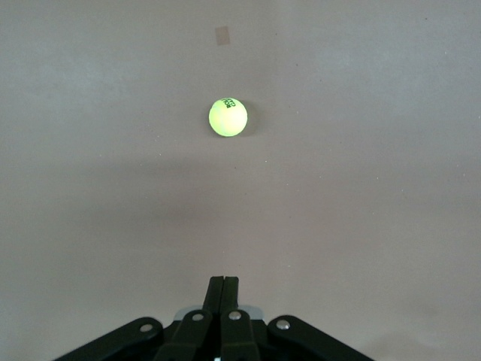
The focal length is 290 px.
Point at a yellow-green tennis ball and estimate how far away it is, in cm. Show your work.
Location: (228, 114)
Edge pixels: (209, 117), (247, 117)
Size in the image = 247 − 209 = 38 px
Real size ≈ 6.7 cm
Distance from the camera = focal length × real size ÷ size in the image = 290 × 6.7 ÷ 38 = 51.1 cm
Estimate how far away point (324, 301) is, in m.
0.648
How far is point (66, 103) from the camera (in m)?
0.577
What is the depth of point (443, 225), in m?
0.577
